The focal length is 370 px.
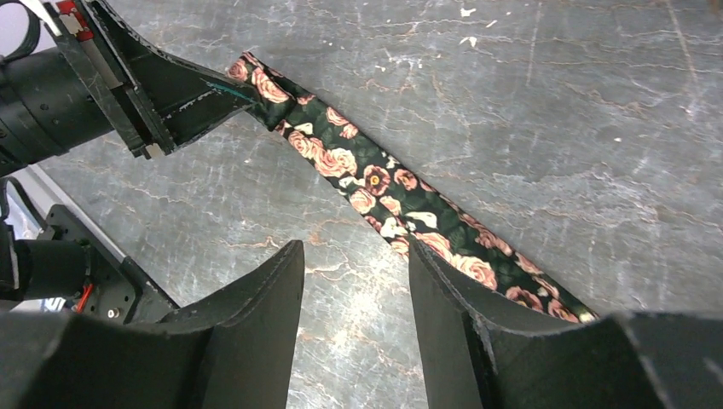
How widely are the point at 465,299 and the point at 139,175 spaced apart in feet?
1.409

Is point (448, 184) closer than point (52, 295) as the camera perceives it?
Yes

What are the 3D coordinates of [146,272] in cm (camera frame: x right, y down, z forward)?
(-22.6, 7.1, 38.8)

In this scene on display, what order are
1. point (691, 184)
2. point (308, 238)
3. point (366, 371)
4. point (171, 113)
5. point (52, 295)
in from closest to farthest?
point (691, 184)
point (171, 113)
point (366, 371)
point (308, 238)
point (52, 295)

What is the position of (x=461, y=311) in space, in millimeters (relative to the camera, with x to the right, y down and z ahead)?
(21, 22, 77)

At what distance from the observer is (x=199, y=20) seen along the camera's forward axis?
40.5cm

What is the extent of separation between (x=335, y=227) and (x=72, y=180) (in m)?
0.384

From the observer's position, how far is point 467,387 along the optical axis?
6.9cm

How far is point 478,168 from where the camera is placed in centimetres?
26.3

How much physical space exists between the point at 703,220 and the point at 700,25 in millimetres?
118

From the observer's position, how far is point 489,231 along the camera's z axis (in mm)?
251

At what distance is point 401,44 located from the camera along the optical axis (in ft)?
0.985

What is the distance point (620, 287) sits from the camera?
0.722 feet

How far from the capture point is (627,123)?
0.753 ft

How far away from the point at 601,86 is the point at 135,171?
45.0cm

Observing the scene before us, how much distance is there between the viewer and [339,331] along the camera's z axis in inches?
11.43

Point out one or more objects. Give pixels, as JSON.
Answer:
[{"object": "tie", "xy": [401, 204]}]

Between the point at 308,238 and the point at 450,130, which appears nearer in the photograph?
the point at 450,130
